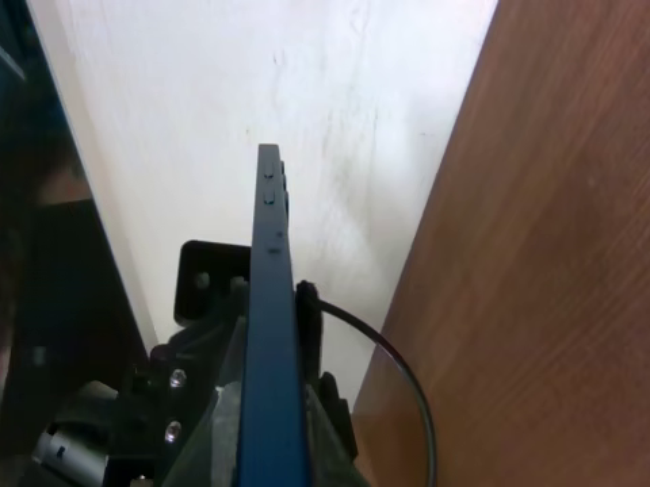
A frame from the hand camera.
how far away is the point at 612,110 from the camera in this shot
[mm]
about 323 millimeters
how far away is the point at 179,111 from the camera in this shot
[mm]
about 378 millimeters
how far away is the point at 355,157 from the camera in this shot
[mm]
about 482 millimeters
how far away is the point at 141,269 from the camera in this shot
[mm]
about 499 millimeters
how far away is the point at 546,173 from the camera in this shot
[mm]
about 385 millimeters
